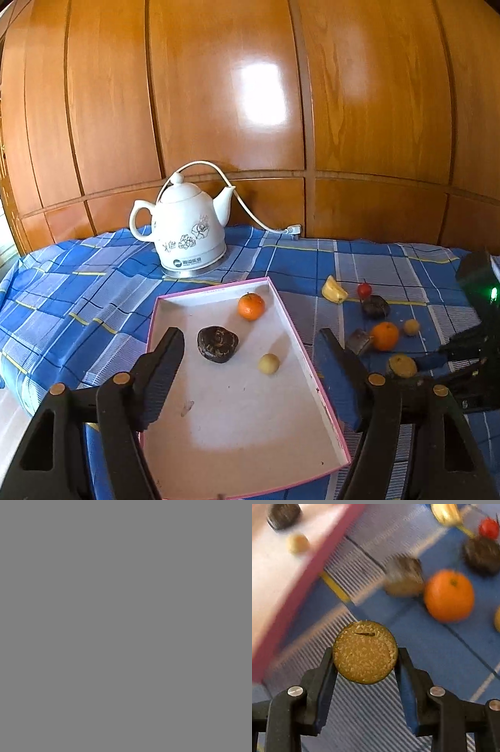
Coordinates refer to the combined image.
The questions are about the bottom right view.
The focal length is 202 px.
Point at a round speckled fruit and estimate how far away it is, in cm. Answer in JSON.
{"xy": [365, 652], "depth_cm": 10.2}
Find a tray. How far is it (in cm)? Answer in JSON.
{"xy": [317, 567], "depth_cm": 18.9}
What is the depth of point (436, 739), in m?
0.055
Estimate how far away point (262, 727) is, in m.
0.063
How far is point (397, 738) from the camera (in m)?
0.123
